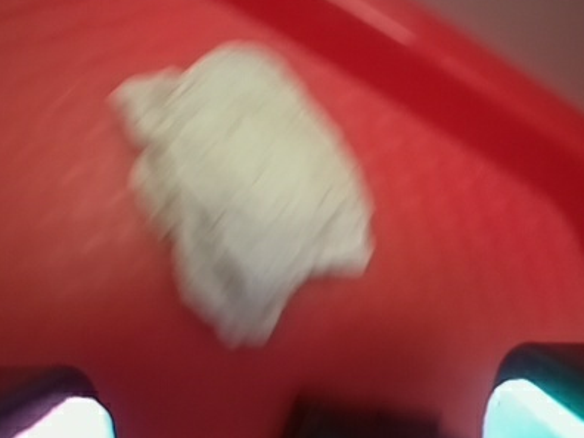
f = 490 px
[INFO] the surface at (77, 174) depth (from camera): 123 mm
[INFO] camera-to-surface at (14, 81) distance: 120 mm
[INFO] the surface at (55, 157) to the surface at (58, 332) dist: 45 mm
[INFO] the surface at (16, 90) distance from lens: 120 mm
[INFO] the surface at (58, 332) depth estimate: 118 mm
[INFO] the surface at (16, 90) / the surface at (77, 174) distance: 27 mm
